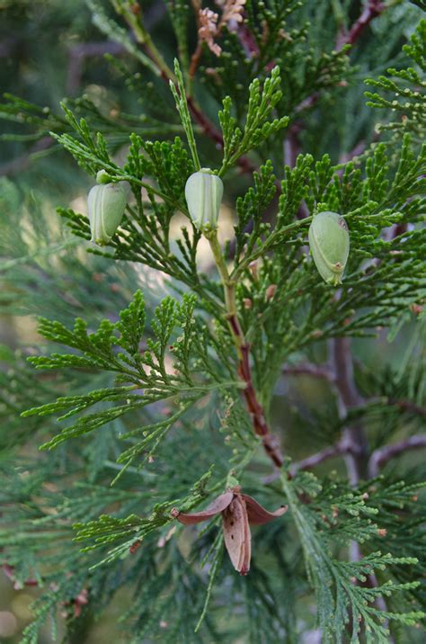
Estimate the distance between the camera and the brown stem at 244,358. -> around 287 mm
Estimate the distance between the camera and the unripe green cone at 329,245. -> around 244 mm
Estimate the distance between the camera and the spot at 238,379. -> around 296 mm
